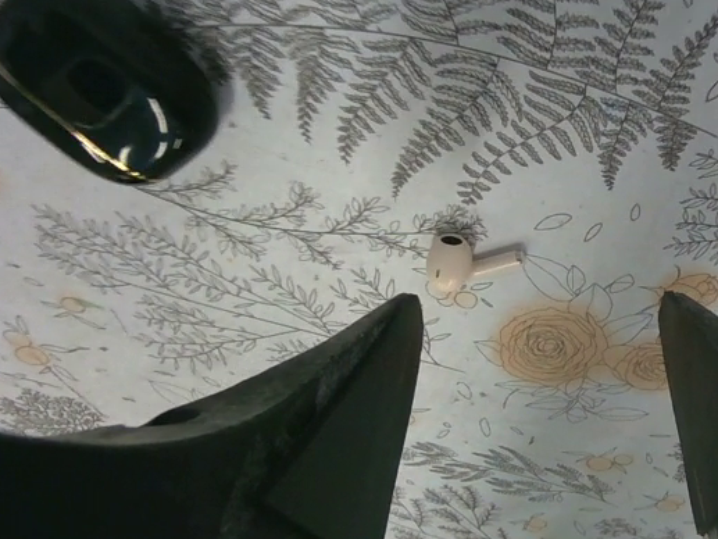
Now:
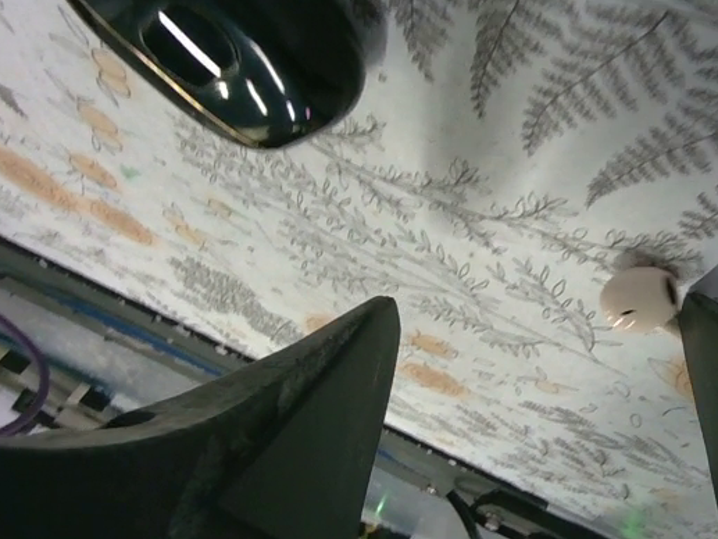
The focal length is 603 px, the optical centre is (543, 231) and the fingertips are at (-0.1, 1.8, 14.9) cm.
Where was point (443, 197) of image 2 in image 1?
[287, 224]
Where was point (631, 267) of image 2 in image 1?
[436, 244]
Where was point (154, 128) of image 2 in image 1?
[14, 226]
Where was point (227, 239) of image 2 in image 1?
[75, 346]
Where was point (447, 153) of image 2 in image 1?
[287, 179]
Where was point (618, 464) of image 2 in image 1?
[487, 501]
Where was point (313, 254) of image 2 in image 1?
[170, 332]
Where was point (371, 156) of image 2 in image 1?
[225, 200]
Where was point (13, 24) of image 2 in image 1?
out of view
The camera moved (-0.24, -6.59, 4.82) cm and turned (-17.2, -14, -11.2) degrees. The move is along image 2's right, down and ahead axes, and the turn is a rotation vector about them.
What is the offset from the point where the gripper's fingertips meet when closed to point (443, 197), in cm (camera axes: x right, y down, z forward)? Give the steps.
Match in image 1: (287, 224)
Lens distortion: small
Corrected for the turn = (287, 224) rotated by (17.2, 14, 11.2) degrees = (461, 8)
Shift in y = 8 - 197 = -189 px
Pixels from centre = 8 - 231 = -223 px
Depth = (focal length * move down - pixels from centre * move ahead) / shift = (603 * (-6.59) - (-223) * 4.82) / (-189) = (-3973.77 - (-1074.86)) / (-189) = -2898.91 / (-189) = 15.3 cm
Right of the camera = (x - centre x) * depth / focal length = (443 - 543) * 15.3 / 603 = -2.5 cm
Down from the camera = (y - centre y) * depth / focal length = (197 - 231) * 15.3 / 603 = -0.9 cm
From the fingertips = (right, down, depth) - fingertips = (-2.5, -0.9, 15.3) - (-0.1, 1.8, 14.9) = (-2.4, -2.7, 0.4) cm
Between the fingers? no
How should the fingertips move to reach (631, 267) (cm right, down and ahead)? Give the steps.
Match in image 1: (436, 244)
Lens distortion: small
Corrected for the turn = (436, 244) rotated by (17.2, 14, 11.2) degrees = (601, 52)
Shift in y = 52 - 267 = -215 px
Pixels from centre = 52 - 231 = -179 px
Depth = (focal length * move down - pixels from centre * move ahead) / shift = (603 * (-6.59) - (-179) * 4.82) / (-215) = (-3973.77 - (-862.78)) / (-215) = -3110.99 / (-215) = 14.5 cm
Right of the camera = (x - centre x) * depth / focal length = (631 - 543) * 14.5 / 603 = 2.1 cm
Down from the camera = (y - centre y) * depth / focal length = (267 - 231) * 14.5 / 603 = 0.9 cm
From the fingertips = (right, down, depth) - fingertips = (2.1, 0.9, 14.5) - (-0.1, 1.8, 14.9) = (2.2, -0.9, -0.4) cm
Between the fingers? maybe
